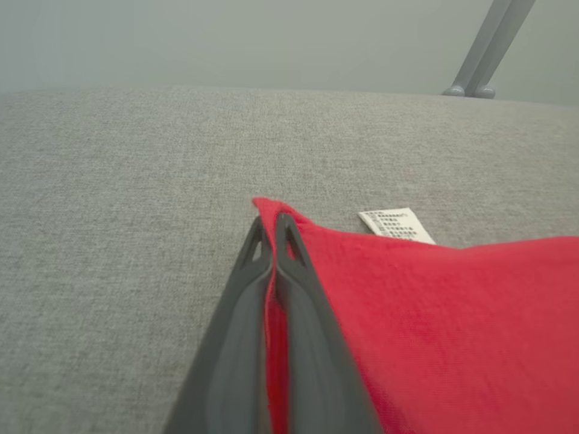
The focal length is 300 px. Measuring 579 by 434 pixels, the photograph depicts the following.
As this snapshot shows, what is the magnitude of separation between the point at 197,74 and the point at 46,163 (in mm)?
401

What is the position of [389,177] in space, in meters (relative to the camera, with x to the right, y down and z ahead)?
(0.053, -0.021, 0.161)

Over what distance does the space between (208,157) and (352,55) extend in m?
0.424

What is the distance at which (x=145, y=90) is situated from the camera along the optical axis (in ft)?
0.692

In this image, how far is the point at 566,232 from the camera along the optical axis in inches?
5.71

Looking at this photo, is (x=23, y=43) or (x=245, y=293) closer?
(x=245, y=293)

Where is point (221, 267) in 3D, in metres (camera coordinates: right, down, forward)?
(-0.027, 0.020, 0.117)

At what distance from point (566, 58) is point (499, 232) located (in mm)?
603

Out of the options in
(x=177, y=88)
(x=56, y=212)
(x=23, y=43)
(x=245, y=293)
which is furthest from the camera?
(x=23, y=43)

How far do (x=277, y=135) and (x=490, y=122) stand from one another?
155mm

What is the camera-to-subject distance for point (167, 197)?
0.139m

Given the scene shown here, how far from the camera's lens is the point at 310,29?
1.470 ft

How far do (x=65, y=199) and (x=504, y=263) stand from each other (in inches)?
7.88

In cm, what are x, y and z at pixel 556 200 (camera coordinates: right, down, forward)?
(13.9, -0.9, 16.0)

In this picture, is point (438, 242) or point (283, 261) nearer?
point (283, 261)

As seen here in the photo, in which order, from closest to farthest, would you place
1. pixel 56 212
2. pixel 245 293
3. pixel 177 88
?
pixel 245 293 → pixel 56 212 → pixel 177 88

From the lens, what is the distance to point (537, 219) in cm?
15.0

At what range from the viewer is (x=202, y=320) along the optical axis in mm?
103

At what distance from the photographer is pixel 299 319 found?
0.070 meters

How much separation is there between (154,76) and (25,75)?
237 millimetres

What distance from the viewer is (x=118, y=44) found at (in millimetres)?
437

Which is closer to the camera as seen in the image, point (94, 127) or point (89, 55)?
point (94, 127)

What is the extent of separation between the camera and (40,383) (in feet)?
0.281
